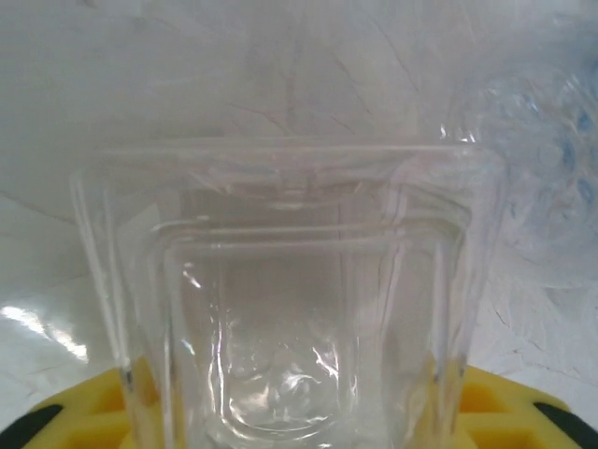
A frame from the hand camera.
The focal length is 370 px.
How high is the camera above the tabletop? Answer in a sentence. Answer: It's 101 millimetres up.
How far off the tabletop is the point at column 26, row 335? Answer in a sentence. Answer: Its height is 0 millimetres.
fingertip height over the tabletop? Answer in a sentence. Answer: The drop is 20 millimetres.
